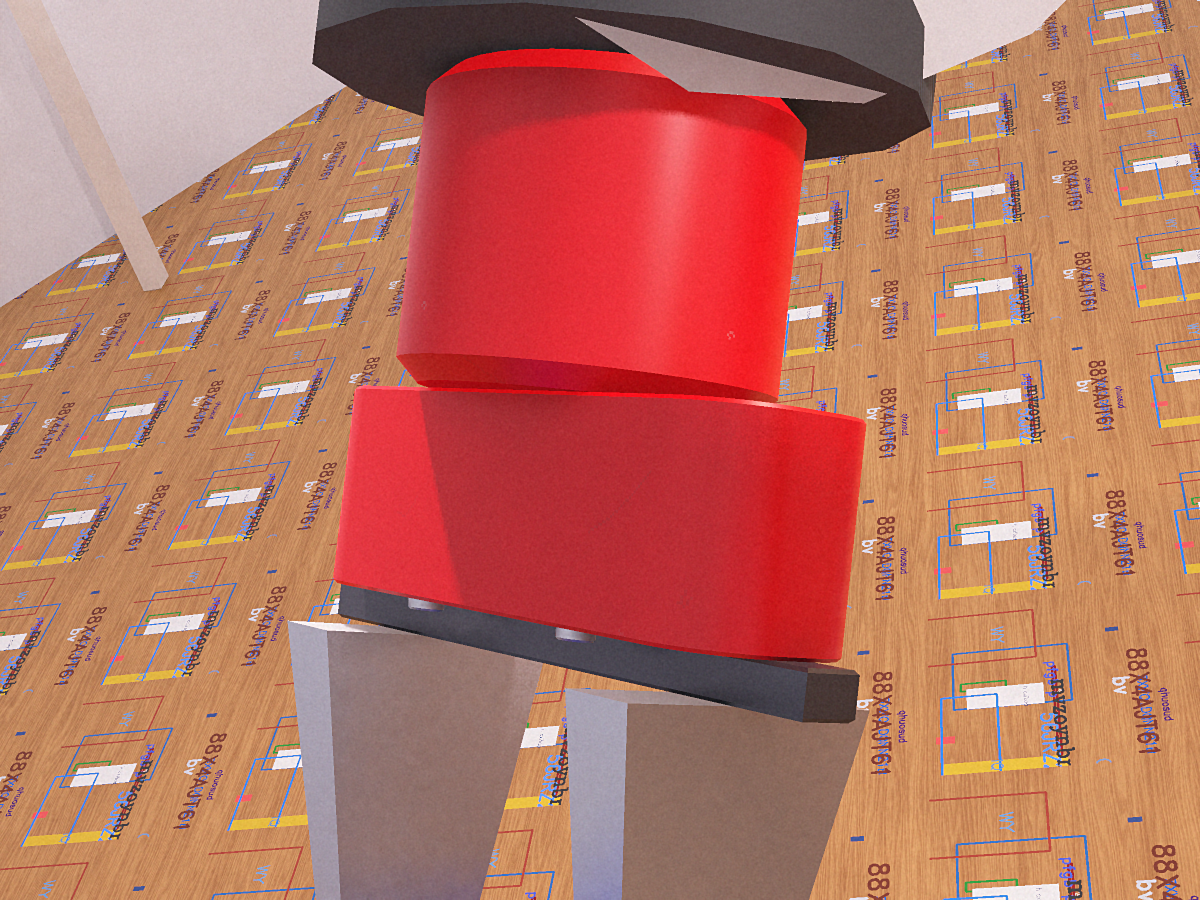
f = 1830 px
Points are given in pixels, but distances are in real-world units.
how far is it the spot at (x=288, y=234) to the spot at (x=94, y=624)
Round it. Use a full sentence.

The actual distance between the spot at (x=288, y=234) and the spot at (x=94, y=624) is close to 105 cm.

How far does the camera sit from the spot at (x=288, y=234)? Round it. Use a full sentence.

The spot at (x=288, y=234) sits 334 cm from the camera.

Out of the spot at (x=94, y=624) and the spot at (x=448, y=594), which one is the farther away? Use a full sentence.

Between the spot at (x=94, y=624) and the spot at (x=448, y=594), the object deeper in the scene is the spot at (x=94, y=624).

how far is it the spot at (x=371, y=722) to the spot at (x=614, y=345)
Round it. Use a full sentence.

distance from the spot at (x=371, y=722) to the spot at (x=614, y=345) is roughly 7 cm

